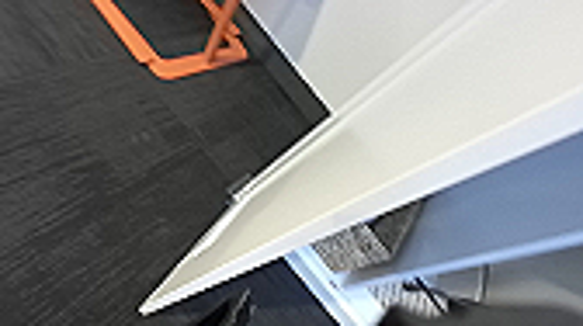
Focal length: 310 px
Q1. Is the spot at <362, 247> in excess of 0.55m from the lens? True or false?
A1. True

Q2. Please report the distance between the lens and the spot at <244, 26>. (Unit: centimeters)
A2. 120.9cm or so.

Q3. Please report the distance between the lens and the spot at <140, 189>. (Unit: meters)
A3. Close to 0.761m.

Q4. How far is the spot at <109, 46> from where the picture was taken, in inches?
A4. Approximately 34.3in.

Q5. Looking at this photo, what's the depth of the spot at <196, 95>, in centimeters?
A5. The camera is 98.0cm from the spot at <196, 95>.

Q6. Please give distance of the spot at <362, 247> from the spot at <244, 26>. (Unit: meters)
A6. It comes to 0.941m.

